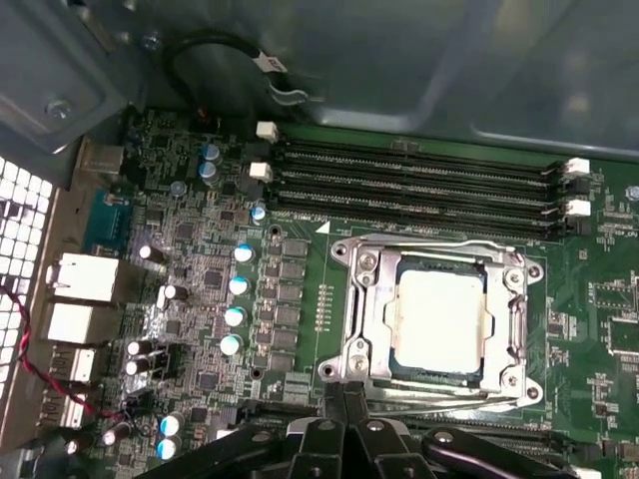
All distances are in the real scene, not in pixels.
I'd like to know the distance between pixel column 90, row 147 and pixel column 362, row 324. ~0.143 m
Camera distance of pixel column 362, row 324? ~0.181 m
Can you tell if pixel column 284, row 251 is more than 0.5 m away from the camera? no
